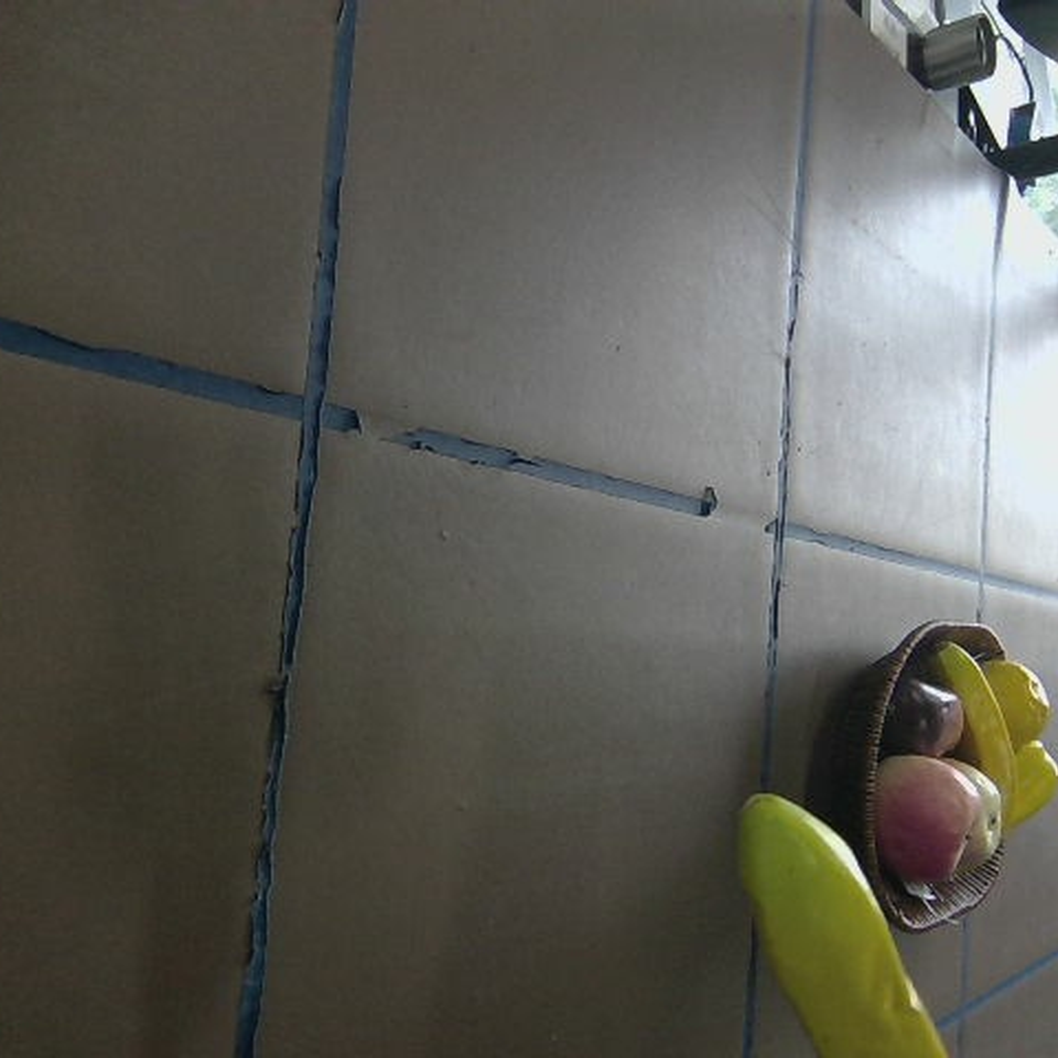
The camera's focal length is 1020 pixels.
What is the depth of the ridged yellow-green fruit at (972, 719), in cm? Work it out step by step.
Physical size ≈ 13.1 cm
Edges: (947, 642), (1003, 811)
Apparent size = √((1003 - 947)² + (811 - 642)²) = 178 px
Distance from the camera = focal length × physical size / apparent size = 1020 × 13.1 / 178 = 75.1 cm
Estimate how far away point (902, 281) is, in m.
0.839
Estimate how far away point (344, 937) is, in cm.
42.5
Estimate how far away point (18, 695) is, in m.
0.330
